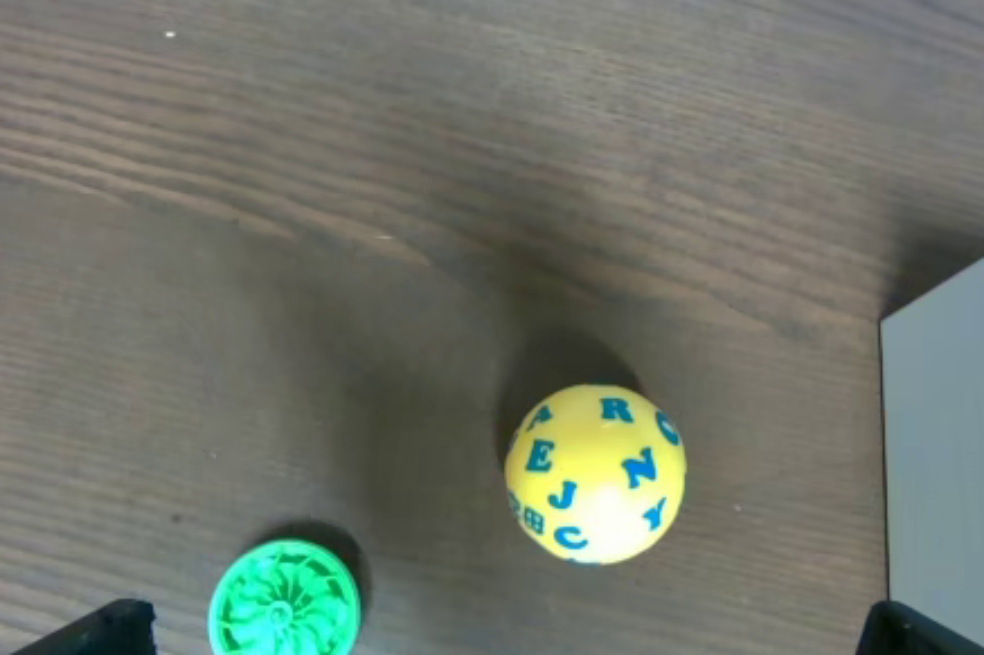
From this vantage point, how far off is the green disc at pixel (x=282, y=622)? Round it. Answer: 25 cm
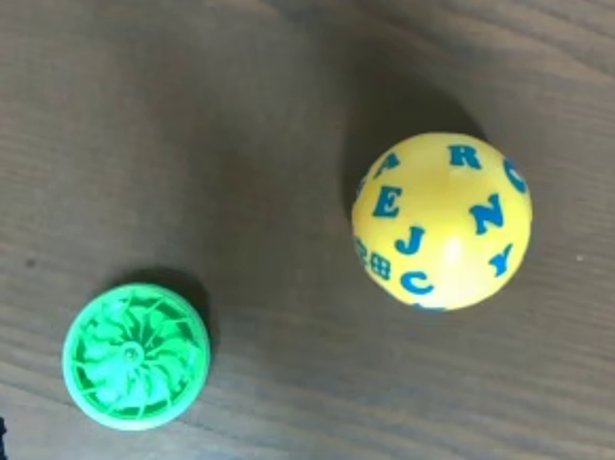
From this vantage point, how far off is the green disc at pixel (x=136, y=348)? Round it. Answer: 25 cm
